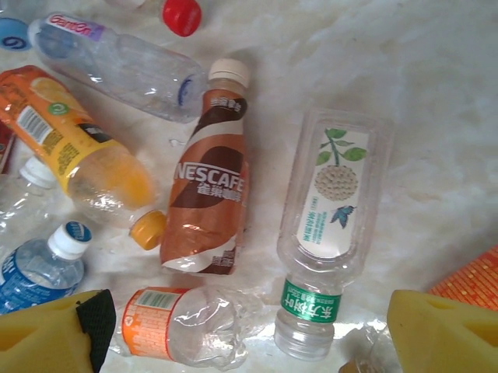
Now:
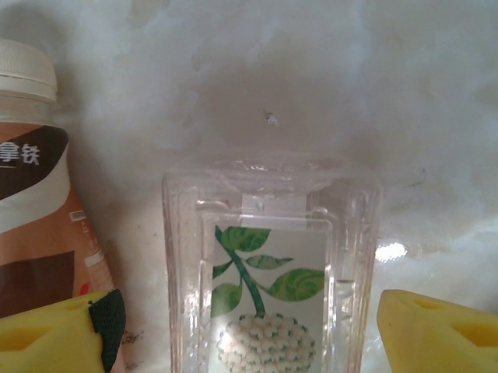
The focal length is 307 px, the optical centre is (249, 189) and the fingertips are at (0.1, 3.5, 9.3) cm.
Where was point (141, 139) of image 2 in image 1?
[279, 117]
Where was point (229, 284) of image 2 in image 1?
[326, 151]
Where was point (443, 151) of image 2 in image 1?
[441, 142]
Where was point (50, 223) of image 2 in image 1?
[237, 138]
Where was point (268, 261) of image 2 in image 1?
[344, 143]
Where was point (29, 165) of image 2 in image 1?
[234, 111]
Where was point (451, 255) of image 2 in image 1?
[442, 203]
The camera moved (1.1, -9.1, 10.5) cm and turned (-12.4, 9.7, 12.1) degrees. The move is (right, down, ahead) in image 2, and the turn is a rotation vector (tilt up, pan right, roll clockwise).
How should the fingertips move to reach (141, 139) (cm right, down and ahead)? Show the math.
Match in image 1: (279, 117)
Lens distortion: small
With the camera's turn undone = (279, 117) rotated by (12.4, -9.7, -12.1) degrees = (203, 42)
Shift in y = 42 - 139 = -97 px
Pixels from centre = 42 - 189 = -147 px
Depth = (focal length * move down - pixels from centre * move ahead) / shift = (307 * (-9.1) - (-147) * 10.5) / (-97) = (-2793.7 - (-1543.5)) / (-97) = -1250.2 / (-97) = 12.9 cm
Right of the camera = (x - centre x) * depth / focal length = (141 - 249) * 12.9 / 307 = -4.5 cm
Down from the camera = (y - centre y) * depth / focal length = (139 - 189) * 12.9 / 307 = -2.1 cm
Offset = (right, down, depth) - fingertips = (-4.5, -2.1, 12.9) - (0.1, 3.5, 9.3) = (-4.6, -5.6, 3.6) cm
Between the fingers? no
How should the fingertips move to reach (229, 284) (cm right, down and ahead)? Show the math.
Match in image 1: (326, 151)
Lens distortion: small
With the camera's turn undone = (326, 151) rotated by (12.4, -9.7, -12.1) degrees = (258, 72)
Shift in y = 72 - 284 = -212 px
Pixels from centre = 72 - 189 = -117 px
Depth = (focal length * move down - pixels from centre * move ahead) / shift = (307 * (-9.1) - (-117) * 10.5) / (-212) = (-2793.7 - (-1228.5)) / (-212) = -1565.2 / (-212) = 7.4 cm
Right of the camera = (x - centre x) * depth / focal length = (229 - 249) * 7.4 / 307 = -0.5 cm
Down from the camera = (y - centre y) * depth / focal length = (284 - 189) * 7.4 / 307 = 2.3 cm
Offset = (right, down, depth) - fingertips = (-0.5, 2.3, 7.4) - (0.1, 3.5, 9.3) = (-0.6, -1.2, -1.9) cm
Between the fingers? no
